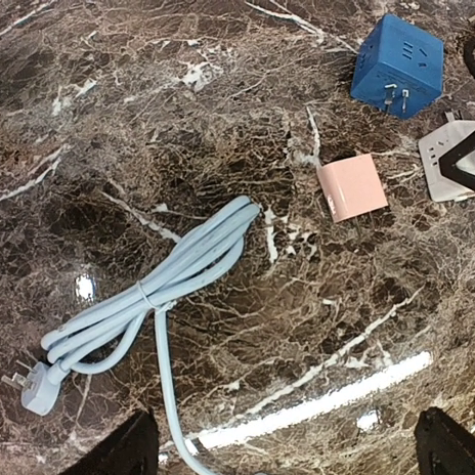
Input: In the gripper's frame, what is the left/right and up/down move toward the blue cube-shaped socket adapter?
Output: right: 8 centimetres, up: 11 centimetres
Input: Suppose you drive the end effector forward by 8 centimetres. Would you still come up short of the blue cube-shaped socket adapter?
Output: yes
